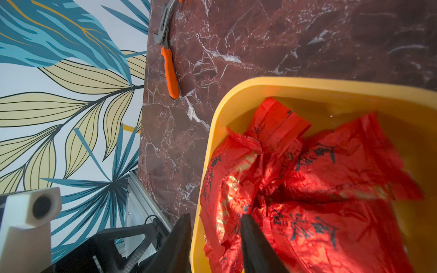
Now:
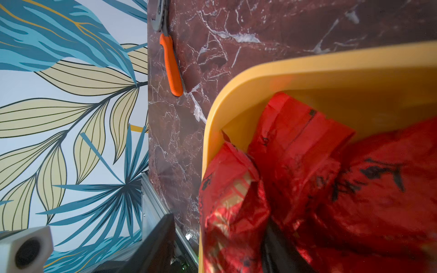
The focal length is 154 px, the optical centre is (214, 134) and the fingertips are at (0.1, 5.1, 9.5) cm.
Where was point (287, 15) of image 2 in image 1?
[259, 47]
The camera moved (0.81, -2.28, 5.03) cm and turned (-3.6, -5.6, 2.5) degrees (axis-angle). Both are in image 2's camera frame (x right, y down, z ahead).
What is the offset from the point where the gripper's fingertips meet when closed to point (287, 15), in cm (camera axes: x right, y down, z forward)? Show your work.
Same point in image 1: (259, 47)
Lens distortion: small, but non-square pixels can throw off triangulation
Depth by eye ≈ 12.6 cm
Right of the camera ≈ 6.0 cm
Down from the camera ≈ -9.1 cm
From the fingertips = (right, down, depth) − fingertips = (6.0, -9.1, 12.6) − (0.1, 5.1, 9.5) = (5.9, -14.2, 3.1) cm
Between the fingers? no
